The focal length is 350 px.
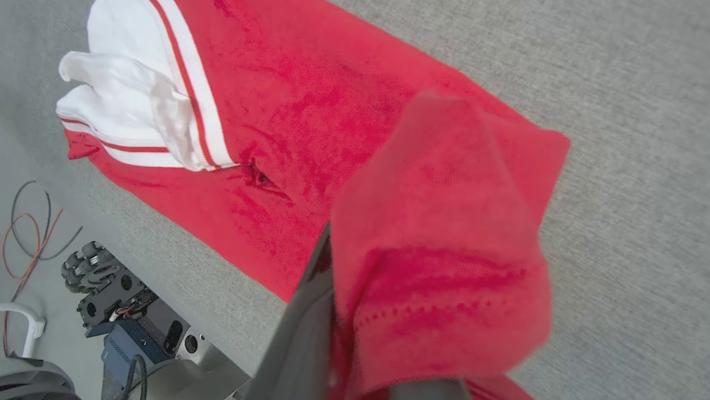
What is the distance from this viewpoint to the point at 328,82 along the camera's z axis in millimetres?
172

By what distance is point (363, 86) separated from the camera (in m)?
0.166

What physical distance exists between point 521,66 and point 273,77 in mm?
118

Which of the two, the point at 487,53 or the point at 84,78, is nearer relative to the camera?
the point at 487,53

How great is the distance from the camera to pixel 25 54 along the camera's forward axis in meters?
0.278

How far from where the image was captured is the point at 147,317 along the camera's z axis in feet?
1.788

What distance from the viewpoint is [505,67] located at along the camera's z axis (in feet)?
0.486

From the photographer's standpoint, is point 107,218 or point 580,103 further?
point 107,218

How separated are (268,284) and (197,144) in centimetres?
9.0

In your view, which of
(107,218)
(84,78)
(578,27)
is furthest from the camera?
(107,218)

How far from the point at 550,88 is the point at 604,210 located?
5.4 cm

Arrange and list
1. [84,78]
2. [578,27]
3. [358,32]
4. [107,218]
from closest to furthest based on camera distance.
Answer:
1. [578,27]
2. [358,32]
3. [84,78]
4. [107,218]

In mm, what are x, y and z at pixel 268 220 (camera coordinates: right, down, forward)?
(-49, 12, 196)

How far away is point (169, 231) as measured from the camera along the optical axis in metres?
0.237

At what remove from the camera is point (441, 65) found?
0.508ft

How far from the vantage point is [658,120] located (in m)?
0.132

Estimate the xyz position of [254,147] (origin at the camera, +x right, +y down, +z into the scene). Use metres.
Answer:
(-0.055, -0.029, 0.187)

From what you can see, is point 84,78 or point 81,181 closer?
point 84,78

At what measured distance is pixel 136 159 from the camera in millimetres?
216

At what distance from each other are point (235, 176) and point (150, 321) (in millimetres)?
478

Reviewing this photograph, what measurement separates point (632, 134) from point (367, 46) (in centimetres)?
11.6

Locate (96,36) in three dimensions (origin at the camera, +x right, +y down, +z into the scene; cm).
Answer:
(-16.5, -10.4, 21.0)
